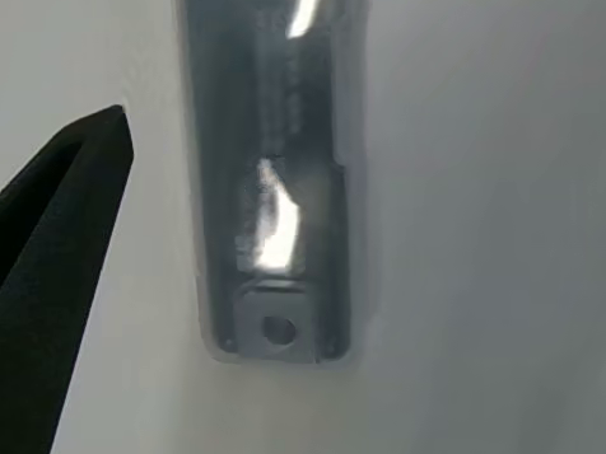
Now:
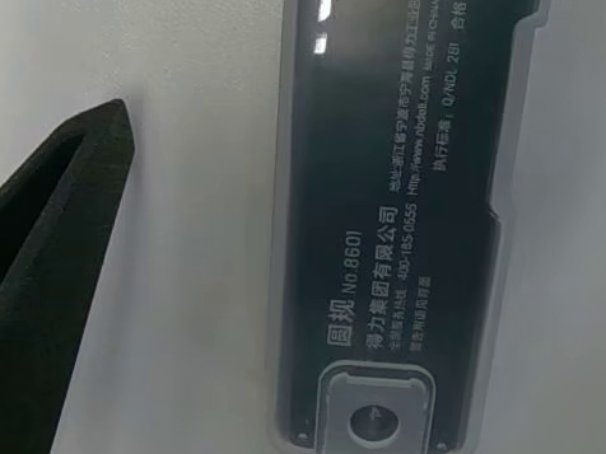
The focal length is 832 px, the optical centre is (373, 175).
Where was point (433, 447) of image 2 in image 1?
[324, 349]
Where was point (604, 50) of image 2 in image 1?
[427, 40]
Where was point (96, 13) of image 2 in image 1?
[69, 44]
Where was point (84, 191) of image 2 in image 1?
on the gripper
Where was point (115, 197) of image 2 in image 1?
on the gripper
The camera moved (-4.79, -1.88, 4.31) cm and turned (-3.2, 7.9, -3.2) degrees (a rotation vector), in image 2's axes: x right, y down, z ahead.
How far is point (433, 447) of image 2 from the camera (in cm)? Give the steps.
In image 1: (324, 349)
Lens distortion: small
With the camera's turn undone = (324, 349) rotated by (3.2, -7.9, 3.2) degrees = (200, 297)
Disparity in x = 200 - 433 = -233 px
Pixels from centre = 200 - 373 = -173 px
Depth = (focal length × move right - pixels from centre × move ahead) / disparity = (832 × (-4.79) - (-173) × 4.31) / (-233) = (-3985.28 - (-745.63)) / (-233) = -3239.65 / (-233) = 13.9 cm
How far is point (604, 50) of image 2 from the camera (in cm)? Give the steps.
In image 1: (427, 40)
Lens distortion: small
With the camera's turn undone = (427, 40) rotated by (3.2, -7.9, 3.2) degrees = (321, -8)
Disparity in x = 321 - 604 = -283 px
Pixels from centre = 321 - 373 = -52 px
Depth = (focal length × move right - pixels from centre × move ahead) / disparity = (832 × (-4.79) - (-52) × 4.31) / (-283) = (-3985.28 - (-224.12)) / (-283) = -3761.16 / (-283) = 13.3 cm
